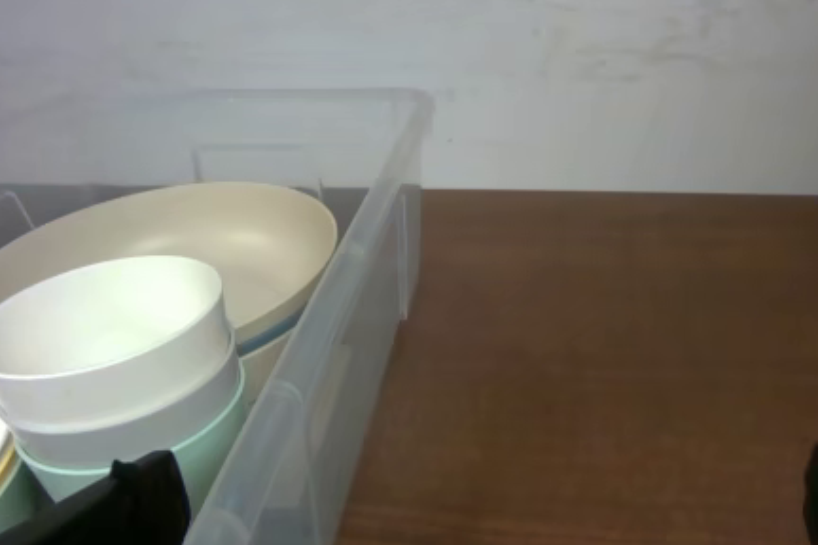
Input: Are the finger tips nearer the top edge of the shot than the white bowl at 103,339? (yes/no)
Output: No.
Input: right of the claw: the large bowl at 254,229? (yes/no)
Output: No.
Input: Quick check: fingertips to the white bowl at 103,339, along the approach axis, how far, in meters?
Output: 0.152
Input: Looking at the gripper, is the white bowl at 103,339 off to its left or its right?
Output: left
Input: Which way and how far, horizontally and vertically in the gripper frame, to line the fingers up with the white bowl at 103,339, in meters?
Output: left 0.163 / down 0.070
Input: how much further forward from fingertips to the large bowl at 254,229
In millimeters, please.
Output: 325
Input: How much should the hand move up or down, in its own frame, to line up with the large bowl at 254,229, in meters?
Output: down 0.088
